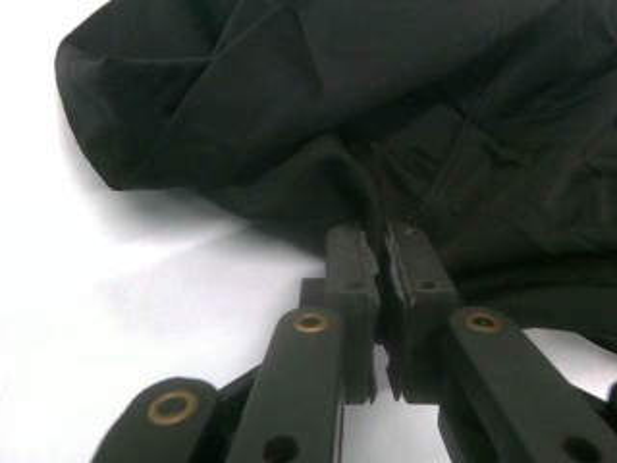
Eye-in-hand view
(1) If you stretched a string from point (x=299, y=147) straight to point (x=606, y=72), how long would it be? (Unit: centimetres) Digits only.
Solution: 14
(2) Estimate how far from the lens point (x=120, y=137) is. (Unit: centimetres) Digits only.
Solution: 11
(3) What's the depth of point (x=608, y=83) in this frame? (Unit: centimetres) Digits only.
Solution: 17
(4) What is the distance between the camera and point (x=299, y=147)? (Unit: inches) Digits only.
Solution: 5
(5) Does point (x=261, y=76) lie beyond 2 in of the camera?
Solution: yep
